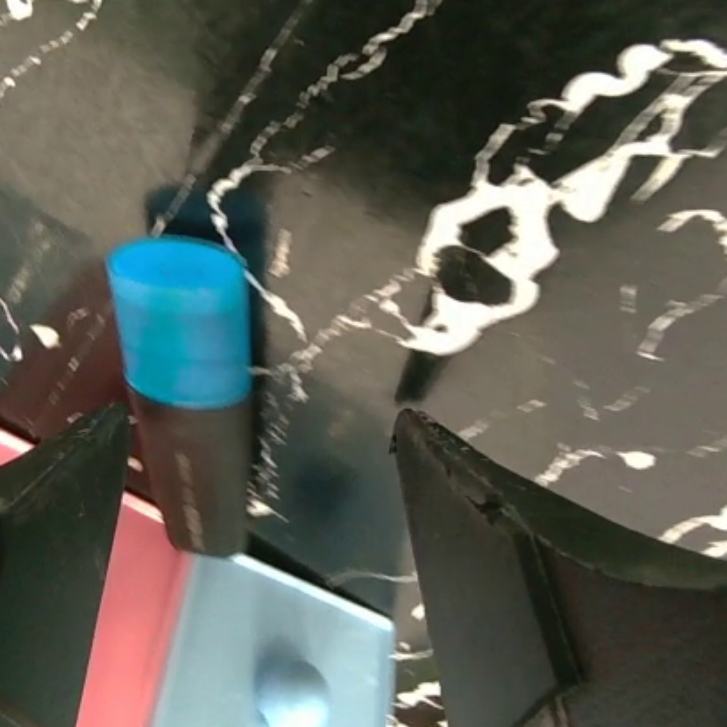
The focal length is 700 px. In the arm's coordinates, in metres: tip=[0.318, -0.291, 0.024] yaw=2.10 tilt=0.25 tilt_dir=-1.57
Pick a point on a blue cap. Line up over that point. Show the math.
Blue cap: at (182, 386)
Where the gripper would land: (275, 381)
Gap right in the image ≈ -0.016 m
Gap up in the image ≈ 0.013 m
Image right, in the arm's axes = (cos(yaw), sin(yaw)) = (cos(2.10), sin(2.10)) = (-0.505, 0.863)
Image up, in the arm's axes = (-sin(yaw), cos(yaw)) = (-0.863, -0.505)
Move = gap right * image right + gap up * image up = -0.016 * (-0.505, 0.863) + 0.013 * (-0.863, -0.505) = (-0.003, -0.020) m
Target = tip + move = (0.318, -0.291) + (-0.003, -0.020) = (0.315, -0.311) m
Distance to move = sqrt((-0.003)^2 + (-0.020)^2) = 0.02022 m
Lined up before the move (within 0.02 m)? 0.02022 >= 0.02, so no
